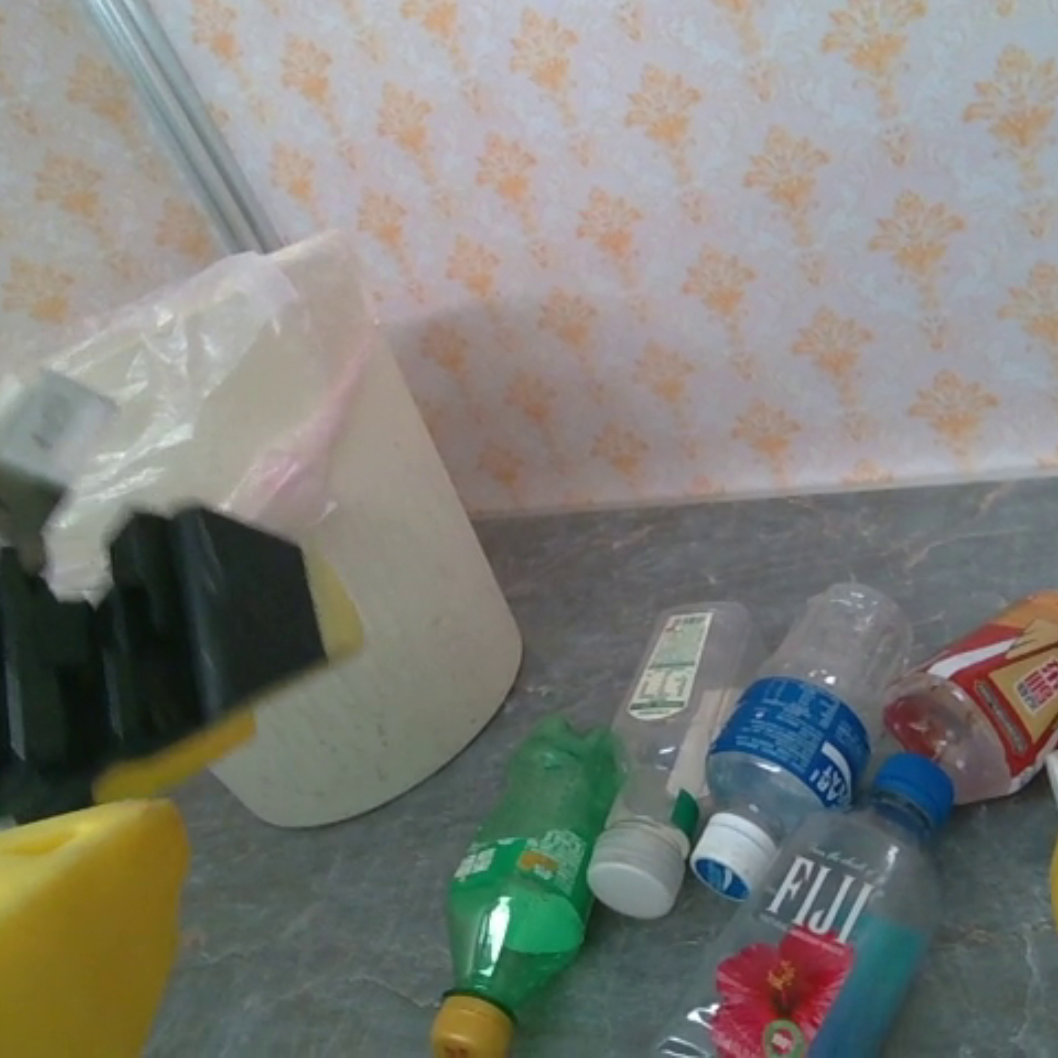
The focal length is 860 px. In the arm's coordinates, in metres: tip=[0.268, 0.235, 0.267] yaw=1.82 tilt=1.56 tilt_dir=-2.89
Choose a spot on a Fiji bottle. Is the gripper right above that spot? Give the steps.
Fiji bottle: at (821, 948)
Going straight down, the gripper lands: below the image
Gap right in the image ~ -0.008 m
Gap up in the image ~ 0.125 m
Image right, in the arm's axes = (cos(yaw), sin(yaw)) = (cos(1.82), sin(1.82)) = (-0.247, 0.969)
Image up, in the arm's axes = (-sin(yaw), cos(yaw)) = (-0.969, -0.247)
Move = gap right * image right + gap up * image up = -0.008 * (-0.247, 0.969) + 0.125 * (-0.969, -0.247) = (-0.119, -0.039) m
New position = tip + move = (0.268, 0.235) + (-0.119, -0.039) = (0.149, 0.196) m
Length of the move = sqrt((-0.119)**2 + (-0.039)**2) = 0.125 m
Lined up (within 0.02 m)? 0.125 >= 0.02, so no
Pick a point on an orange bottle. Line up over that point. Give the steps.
Orange bottle: at (1008, 686)
Going straight down, the gripper lands: below the image
Gap right in the image ~ 0.089 m
Gap up in the image ~ 0.207 m
Image right, in the arm's axes = (cos(yaw), sin(yaw)) = (cos(1.82), sin(1.82)) = (-0.247, 0.969)
Image up, in the arm's axes = (-sin(yaw), cos(yaw)) = (-0.969, -0.247)
Move = gap right * image right + gap up * image up = 0.089 * (-0.247, 0.969) + 0.207 * (-0.969, -0.247) = (-0.223, 0.035) m
New position = tip + move = (0.268, 0.235) + (-0.223, 0.035) = (0.045, 0.270) m
Length of the move = sqrt((-0.223)**2 + 0.035**2) = 0.226 m
Lined up to begin with (within 0.02 m)? 0.226 >= 0.02, so no
